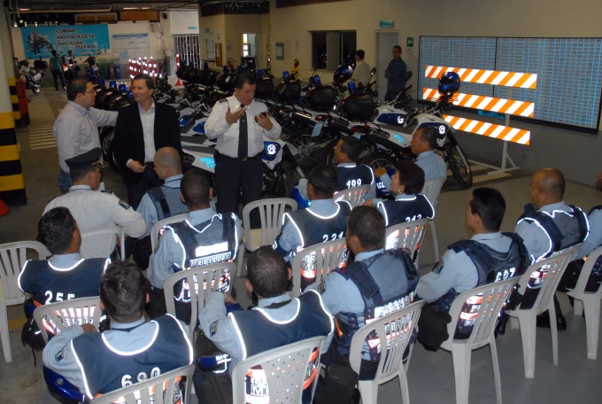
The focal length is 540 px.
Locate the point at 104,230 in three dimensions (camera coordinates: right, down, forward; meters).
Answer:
(-1.14, 0.17, 3.13)

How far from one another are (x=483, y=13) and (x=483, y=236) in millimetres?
6165

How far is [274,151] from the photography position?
5.54 meters

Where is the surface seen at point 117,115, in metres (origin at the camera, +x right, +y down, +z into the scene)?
(-1.53, -0.72, 4.47)

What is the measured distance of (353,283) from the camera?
225 centimetres

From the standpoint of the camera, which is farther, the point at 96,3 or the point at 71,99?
the point at 96,3

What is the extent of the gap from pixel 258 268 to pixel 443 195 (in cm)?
474

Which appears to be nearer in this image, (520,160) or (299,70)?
(520,160)

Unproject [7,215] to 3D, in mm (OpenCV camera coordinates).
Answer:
(-3229, 151, 5901)

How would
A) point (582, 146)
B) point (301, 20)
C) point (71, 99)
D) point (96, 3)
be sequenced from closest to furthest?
point (71, 99)
point (582, 146)
point (301, 20)
point (96, 3)

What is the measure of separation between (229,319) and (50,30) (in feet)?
73.4

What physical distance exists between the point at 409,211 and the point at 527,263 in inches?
34.1

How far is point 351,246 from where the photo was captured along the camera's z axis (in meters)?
2.40

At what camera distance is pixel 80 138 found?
13.7 feet

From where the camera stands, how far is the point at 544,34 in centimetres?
691

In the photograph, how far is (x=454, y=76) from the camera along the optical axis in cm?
709

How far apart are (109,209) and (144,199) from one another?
26 centimetres

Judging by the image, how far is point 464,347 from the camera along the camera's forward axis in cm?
262

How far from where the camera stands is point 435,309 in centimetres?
258

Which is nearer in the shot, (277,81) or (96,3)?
(277,81)

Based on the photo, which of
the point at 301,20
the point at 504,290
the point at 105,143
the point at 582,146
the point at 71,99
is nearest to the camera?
the point at 504,290

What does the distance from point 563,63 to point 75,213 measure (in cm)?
613

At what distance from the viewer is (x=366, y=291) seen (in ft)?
7.33
